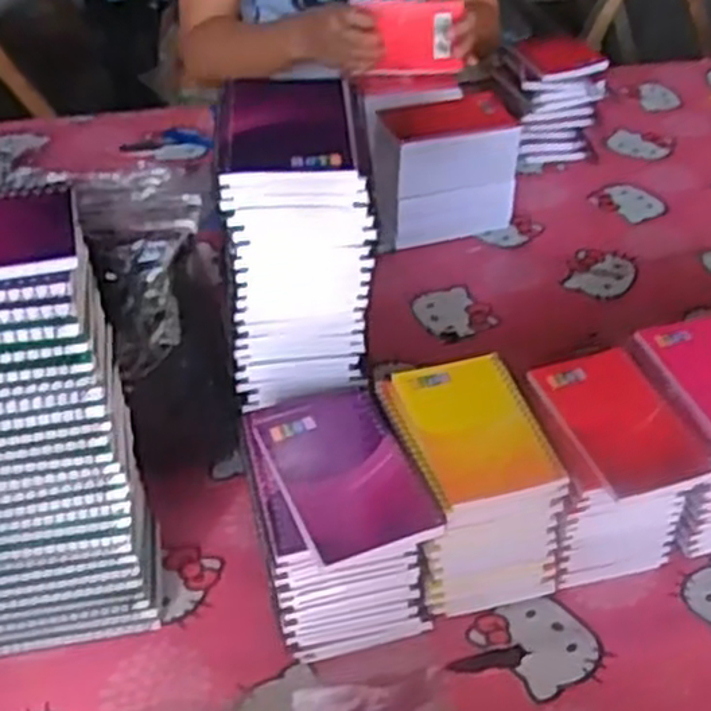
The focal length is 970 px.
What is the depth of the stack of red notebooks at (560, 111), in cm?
118.0
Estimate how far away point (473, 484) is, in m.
0.637
